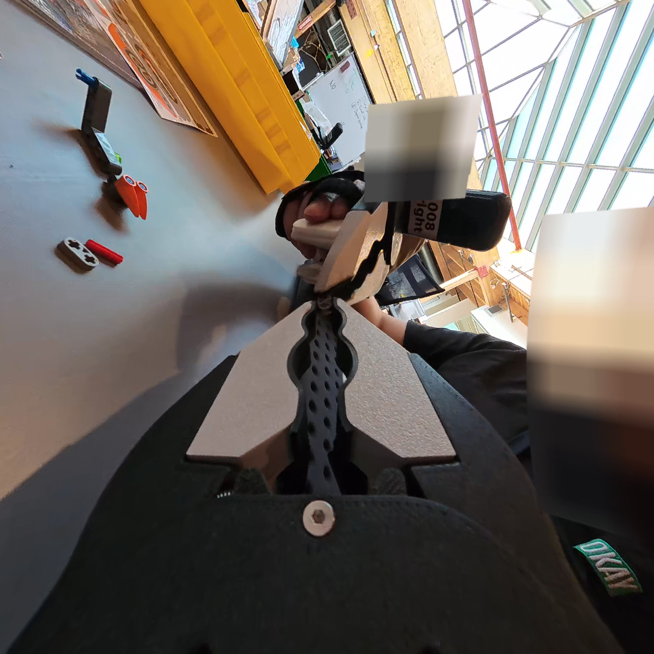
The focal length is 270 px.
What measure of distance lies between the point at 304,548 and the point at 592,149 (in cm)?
691.8

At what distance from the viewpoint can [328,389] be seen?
0.900ft

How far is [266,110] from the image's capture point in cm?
39.1

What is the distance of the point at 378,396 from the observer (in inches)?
3.12

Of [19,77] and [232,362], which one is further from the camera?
[19,77]

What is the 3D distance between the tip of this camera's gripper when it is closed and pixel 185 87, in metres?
0.390

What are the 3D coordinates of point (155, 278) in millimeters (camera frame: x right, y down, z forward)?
(-104, -29, 165)

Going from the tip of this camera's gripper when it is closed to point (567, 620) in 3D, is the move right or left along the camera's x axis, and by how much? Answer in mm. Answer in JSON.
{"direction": "right", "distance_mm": 37}

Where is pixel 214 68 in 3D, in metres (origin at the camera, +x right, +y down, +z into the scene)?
(-0.151, -0.348, 0.369)

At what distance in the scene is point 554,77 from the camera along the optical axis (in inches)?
192.50

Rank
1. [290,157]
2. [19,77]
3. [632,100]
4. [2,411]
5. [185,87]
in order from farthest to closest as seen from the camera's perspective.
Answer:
[632,100] > [290,157] > [185,87] > [19,77] > [2,411]

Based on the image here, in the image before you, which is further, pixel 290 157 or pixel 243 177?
pixel 290 157

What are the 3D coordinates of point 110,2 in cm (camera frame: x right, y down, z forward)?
(-20.9, -31.4, 26.5)

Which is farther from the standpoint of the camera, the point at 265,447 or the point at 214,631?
the point at 265,447

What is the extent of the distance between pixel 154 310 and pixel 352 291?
115 millimetres

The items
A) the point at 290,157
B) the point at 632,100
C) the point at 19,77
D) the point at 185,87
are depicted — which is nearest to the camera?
the point at 19,77

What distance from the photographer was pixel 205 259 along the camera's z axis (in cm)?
22.3

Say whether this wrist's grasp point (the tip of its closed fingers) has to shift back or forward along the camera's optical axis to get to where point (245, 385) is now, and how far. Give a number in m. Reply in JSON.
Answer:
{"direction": "back", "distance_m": 0.069}

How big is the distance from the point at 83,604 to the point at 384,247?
0.779ft

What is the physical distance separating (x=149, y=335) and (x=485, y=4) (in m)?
7.986

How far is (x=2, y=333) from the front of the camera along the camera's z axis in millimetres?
94

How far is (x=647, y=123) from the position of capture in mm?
3726

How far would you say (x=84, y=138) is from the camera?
0.542 feet

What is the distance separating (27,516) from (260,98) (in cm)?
48.3

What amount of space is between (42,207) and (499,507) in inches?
7.88

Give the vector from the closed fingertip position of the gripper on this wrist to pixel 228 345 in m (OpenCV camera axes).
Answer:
(-0.071, 0.028, 0.046)

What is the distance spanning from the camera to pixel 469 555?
4.5 cm
